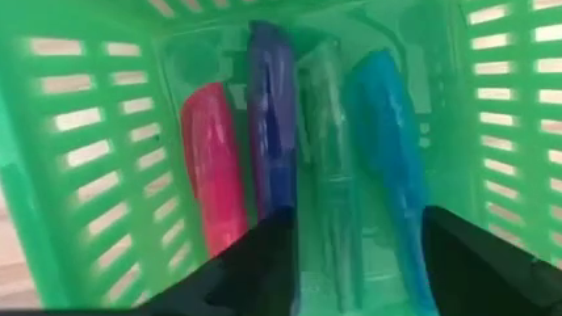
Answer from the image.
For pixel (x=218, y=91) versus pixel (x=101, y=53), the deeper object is pixel (x=218, y=91).
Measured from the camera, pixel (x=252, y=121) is 0.11 m away.
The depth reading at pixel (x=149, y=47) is 0.12 m.
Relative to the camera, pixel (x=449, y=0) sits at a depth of 0.12 m.
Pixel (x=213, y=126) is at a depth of 0.12 m.
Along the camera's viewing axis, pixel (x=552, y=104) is 0.09 m out.
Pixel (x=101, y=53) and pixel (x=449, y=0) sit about 0.09 m from each other.
